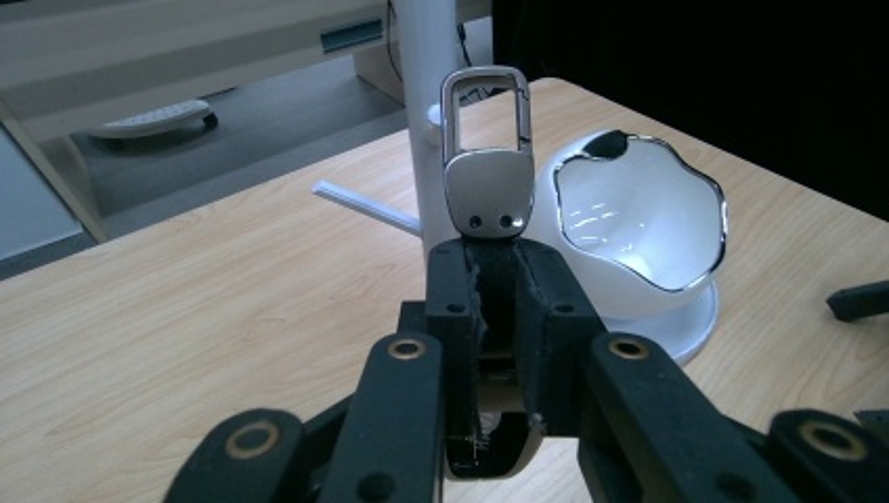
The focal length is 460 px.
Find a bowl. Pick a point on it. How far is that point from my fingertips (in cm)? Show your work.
Where the fingertips would meet: at (483, 281), depth: about 11.4 cm
Bowl: at (627, 214), depth: about 35.9 cm
Forward = object depth - fingertip depth = 35.9 - 11.4 = 24.5 cm
Right of the fingertips: about 13.5 cm
Down from the fingertips: about -3.7 cm
Distance = sqrt(forward^2 + right^2 + down^2) = sqrt(24.5^2 + 13.5^2 + (-3.7)^2) = 28.2 cm
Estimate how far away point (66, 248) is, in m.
1.24
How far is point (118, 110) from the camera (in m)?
1.16
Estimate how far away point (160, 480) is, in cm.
26.4
